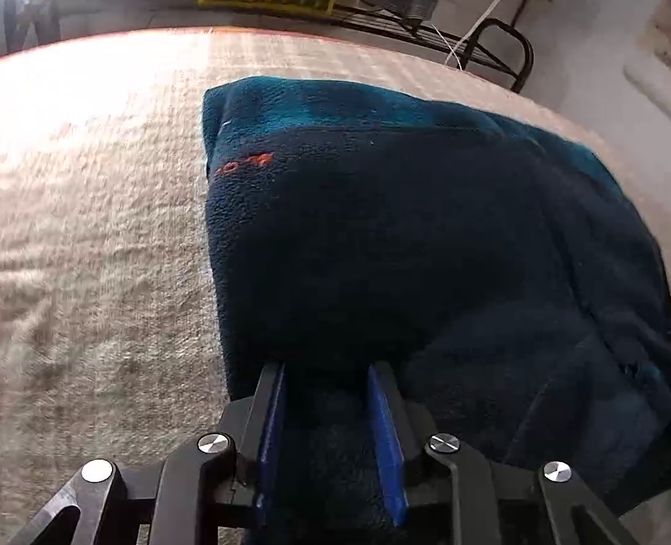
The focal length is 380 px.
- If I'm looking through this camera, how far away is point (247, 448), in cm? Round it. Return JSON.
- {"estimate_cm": 8}
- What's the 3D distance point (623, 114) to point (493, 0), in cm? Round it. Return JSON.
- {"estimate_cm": 72}
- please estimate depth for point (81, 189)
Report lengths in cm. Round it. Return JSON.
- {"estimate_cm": 18}
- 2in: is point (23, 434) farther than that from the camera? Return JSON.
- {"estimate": true}
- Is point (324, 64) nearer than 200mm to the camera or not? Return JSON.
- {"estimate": false}
